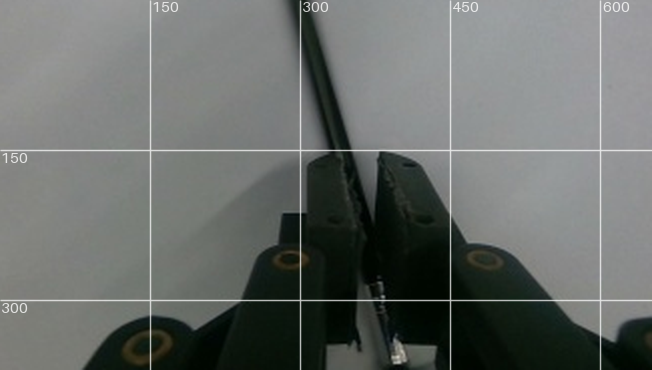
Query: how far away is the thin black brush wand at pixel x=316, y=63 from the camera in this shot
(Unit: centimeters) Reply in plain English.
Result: Estimated at 11.6 centimetres.
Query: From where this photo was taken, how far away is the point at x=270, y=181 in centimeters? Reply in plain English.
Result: Approximately 11.3 centimetres.
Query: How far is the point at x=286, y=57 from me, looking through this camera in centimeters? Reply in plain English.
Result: Estimated at 11.6 centimetres.
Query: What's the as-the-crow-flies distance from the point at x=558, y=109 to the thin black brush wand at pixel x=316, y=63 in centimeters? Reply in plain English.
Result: Estimated: 6.6 centimetres.
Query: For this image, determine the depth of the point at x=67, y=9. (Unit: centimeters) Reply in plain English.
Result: It's about 11.7 centimetres away.
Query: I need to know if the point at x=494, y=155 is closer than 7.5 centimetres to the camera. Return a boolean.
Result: false
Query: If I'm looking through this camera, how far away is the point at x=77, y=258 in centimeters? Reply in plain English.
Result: Close to 11.2 centimetres.
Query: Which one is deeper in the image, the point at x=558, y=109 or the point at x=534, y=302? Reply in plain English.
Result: My answer is the point at x=558, y=109.
